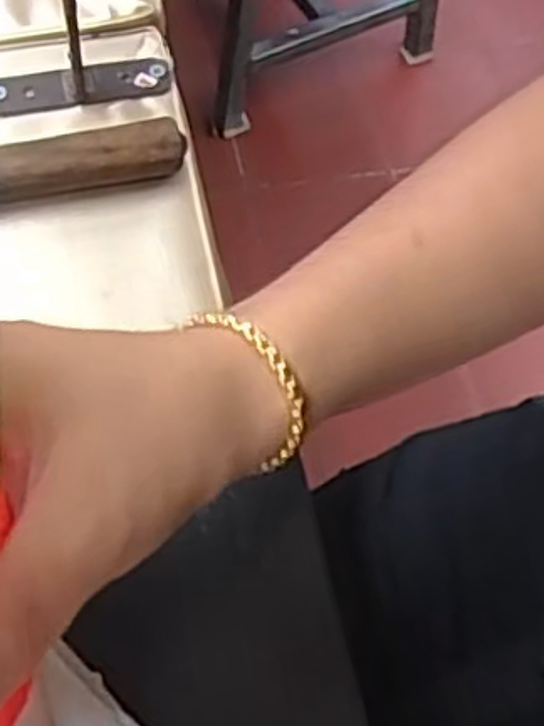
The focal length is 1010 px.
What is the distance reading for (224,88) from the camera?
1.248m

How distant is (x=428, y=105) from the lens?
1.420 meters

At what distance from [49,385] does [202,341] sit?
5.0 cm

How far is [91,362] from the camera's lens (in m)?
0.240

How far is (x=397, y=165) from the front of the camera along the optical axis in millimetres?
1348

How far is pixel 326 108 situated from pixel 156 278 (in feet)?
3.398

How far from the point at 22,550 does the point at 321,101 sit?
4.065 feet

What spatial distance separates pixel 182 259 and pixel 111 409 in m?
0.176

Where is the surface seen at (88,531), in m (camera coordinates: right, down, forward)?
(-0.038, 0.033, 0.210)

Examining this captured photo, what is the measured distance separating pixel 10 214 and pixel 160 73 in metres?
0.096

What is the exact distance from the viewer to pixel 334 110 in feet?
4.503

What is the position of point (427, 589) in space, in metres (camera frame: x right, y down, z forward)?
(0.059, 0.085, 0.425)

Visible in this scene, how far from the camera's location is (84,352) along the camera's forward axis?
0.242 m

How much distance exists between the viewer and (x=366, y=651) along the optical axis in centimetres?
42.6

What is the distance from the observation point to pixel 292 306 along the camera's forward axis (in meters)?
0.278

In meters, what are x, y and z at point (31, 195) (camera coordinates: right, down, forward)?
(-0.096, -0.066, 0.390)

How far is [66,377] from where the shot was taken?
231 millimetres
